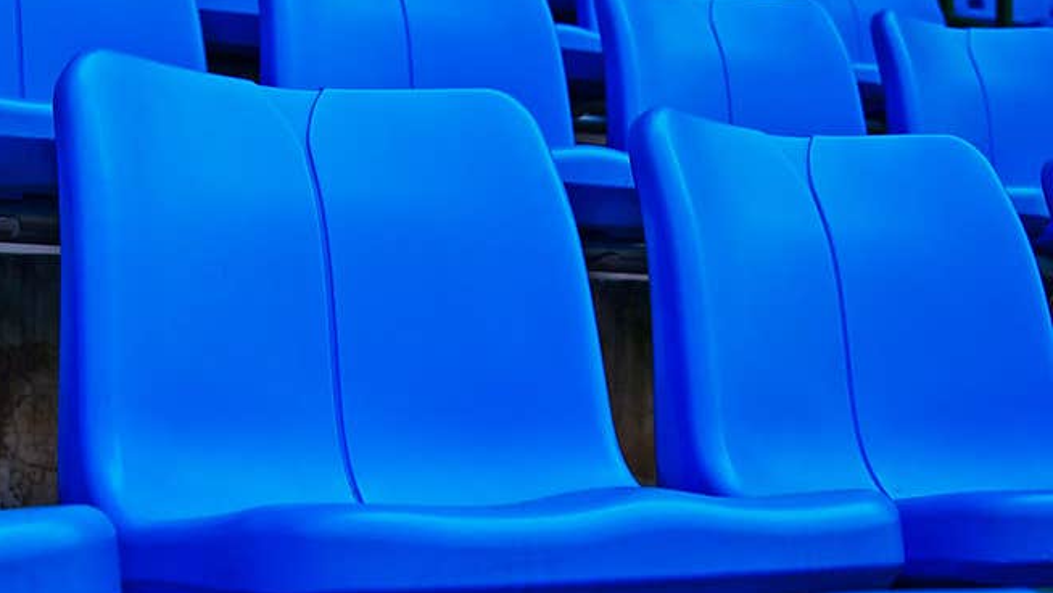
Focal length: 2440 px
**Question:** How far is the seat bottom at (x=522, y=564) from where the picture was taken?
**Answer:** It's roughly 1.20m from the lens.

